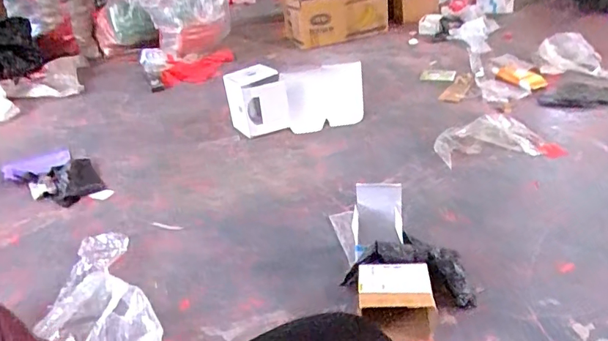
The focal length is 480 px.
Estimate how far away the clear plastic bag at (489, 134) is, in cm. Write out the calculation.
Edges: (434, 150), (538, 134)
Actual size ≈ 30.7 cm
Size in the image = √((538 - 434)² + (150 - 134)²) = 105 px
Depth = focal length × actual size / size in the image = 480 × 30.7 / 105 = 140.3 cm
